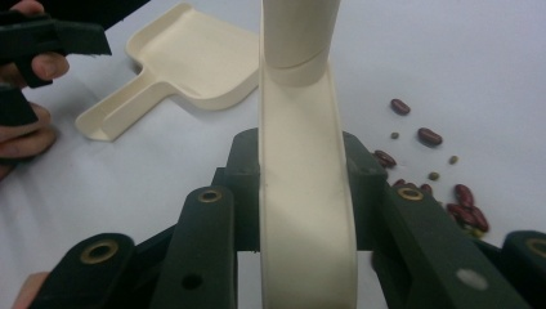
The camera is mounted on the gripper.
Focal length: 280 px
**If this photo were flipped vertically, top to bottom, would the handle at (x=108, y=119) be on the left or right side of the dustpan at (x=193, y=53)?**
left

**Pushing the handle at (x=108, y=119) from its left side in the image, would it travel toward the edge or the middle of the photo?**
the middle

